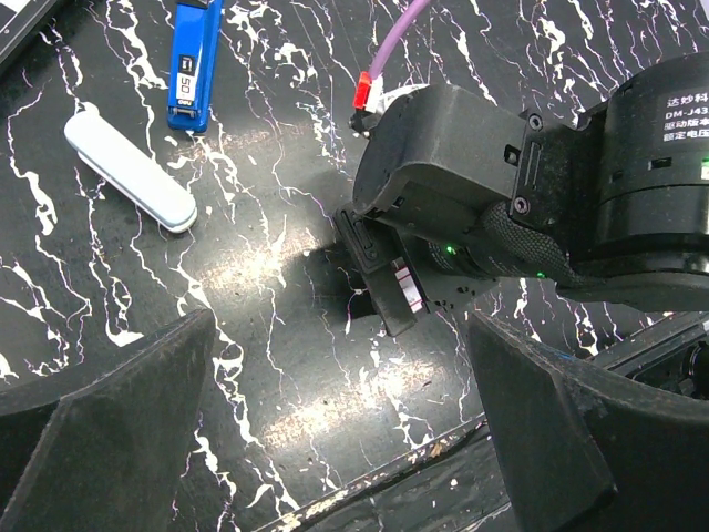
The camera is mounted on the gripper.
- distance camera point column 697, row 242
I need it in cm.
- Close to 13.2 cm.
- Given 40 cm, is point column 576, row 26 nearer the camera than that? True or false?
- False.
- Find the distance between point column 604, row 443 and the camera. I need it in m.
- 0.072 m.
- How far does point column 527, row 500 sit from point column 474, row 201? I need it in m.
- It's about 0.113 m.
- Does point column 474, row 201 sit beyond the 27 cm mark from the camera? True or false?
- False.
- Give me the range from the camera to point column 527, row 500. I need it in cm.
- Point column 527, row 500 sits about 10.2 cm away.
